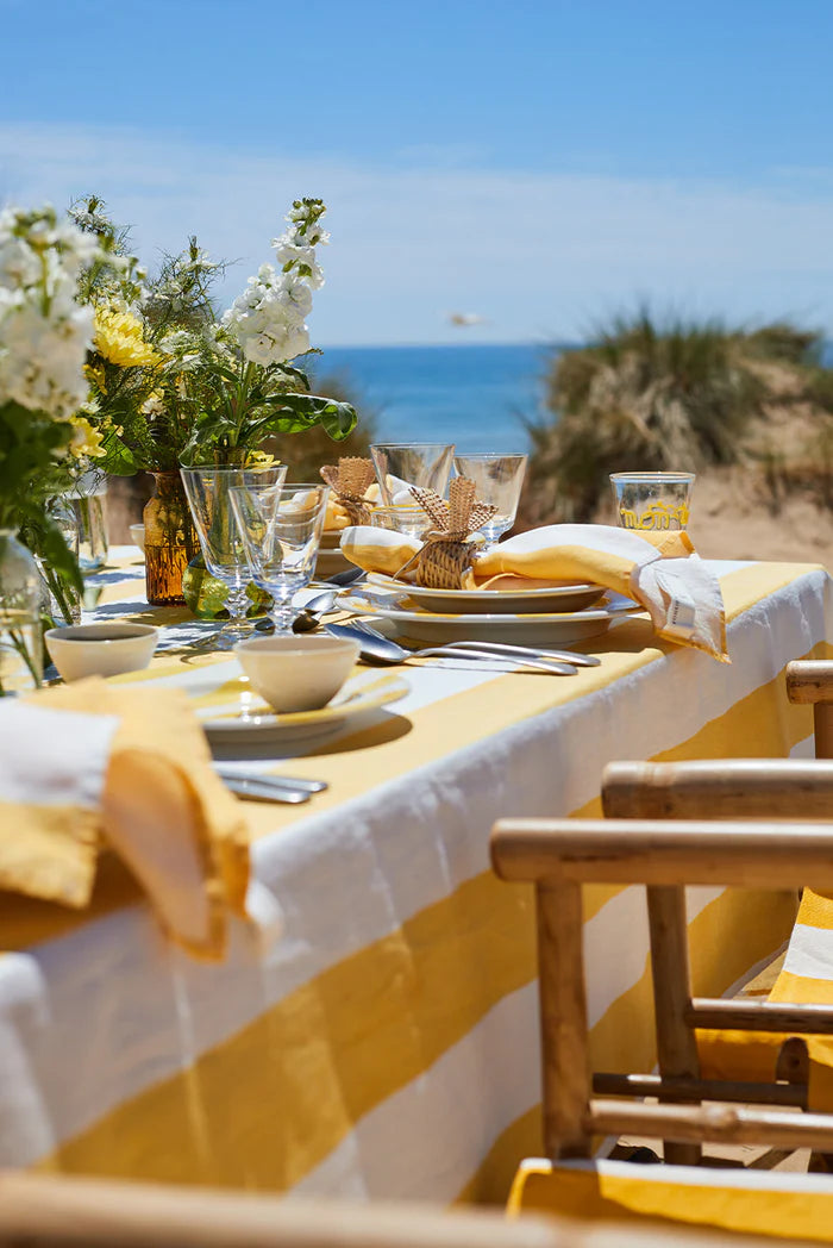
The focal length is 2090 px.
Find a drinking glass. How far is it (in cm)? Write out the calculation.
Location: (225, 535)
Opposite edges: (223, 468), (230, 649)
Apparent span = √((230 − 223)² + (649 − 468)²) = 181 px
True span ≈ 15.9 cm
Distance = focal length × true span ÷ apparent span = 2090 × 15.9 ÷ 181 = 183.6 cm
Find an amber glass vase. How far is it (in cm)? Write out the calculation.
Location: (167, 541)
Opposite edges: (164, 605), (170, 472)
Apparent span = √((170 − 164)² + (605 − 472)²) = 133 px
True span ≈ 13.6 cm
Distance = focal length × true span ÷ apparent span = 2090 × 13.6 ÷ 133 = 213.7 cm
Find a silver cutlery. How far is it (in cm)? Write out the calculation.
Location: (457, 650)
Opposite edges: (327, 630), (596, 663)
Apparent span = √((596 − 327)² + (663 − 630)²) = 271 px
True span ≈ 23.4 cm
Distance = focal length × true span ÷ apparent span = 2090 × 23.4 ÷ 271 = 180.5 cm
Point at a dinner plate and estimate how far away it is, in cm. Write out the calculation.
Location: (488, 623)
Opposite edges: (338, 603), (640, 610)
Apparent span = √((640 − 338)² + (610 − 603)²) = 302 px
True span ≈ 27.2 cm
Distance = focal length × true span ÷ apparent span = 2090 × 27.2 ÷ 302 = 188.2 cm
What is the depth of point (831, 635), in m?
2.40
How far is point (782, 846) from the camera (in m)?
1.41
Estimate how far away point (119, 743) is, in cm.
124.9
